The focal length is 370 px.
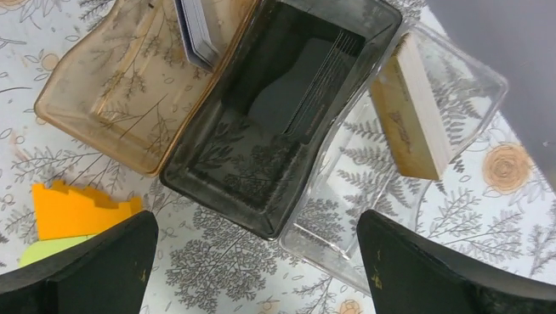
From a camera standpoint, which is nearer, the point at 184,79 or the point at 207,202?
the point at 207,202

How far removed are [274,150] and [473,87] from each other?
0.168 m

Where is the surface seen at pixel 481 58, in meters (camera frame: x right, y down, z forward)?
(0.162, -0.078, 0.305)

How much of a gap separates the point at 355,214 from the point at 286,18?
0.158 meters

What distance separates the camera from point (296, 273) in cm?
28.9

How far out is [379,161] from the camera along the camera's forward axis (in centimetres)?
29.5

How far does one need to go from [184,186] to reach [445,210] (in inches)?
8.31

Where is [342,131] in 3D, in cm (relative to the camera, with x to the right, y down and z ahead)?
(4.9, -2.0, 29.1)

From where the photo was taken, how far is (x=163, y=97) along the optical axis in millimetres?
273

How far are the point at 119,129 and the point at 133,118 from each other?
0.013 metres

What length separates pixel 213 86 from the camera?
0.235 m

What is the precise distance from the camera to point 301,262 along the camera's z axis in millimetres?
290

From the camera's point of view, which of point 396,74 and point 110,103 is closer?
point 396,74

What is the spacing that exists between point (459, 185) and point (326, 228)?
0.114 metres

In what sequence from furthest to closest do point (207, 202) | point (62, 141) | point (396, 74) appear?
point (62, 141) → point (396, 74) → point (207, 202)

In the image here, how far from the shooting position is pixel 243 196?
282 millimetres

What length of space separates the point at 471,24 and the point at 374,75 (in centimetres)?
12.7

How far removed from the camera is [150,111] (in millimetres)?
272

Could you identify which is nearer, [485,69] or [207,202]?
[207,202]

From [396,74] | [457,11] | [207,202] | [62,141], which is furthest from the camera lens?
[457,11]

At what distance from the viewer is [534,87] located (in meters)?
0.297

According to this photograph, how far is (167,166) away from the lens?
212 mm

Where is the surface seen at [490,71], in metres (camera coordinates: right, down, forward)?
(0.169, -0.068, 0.304)
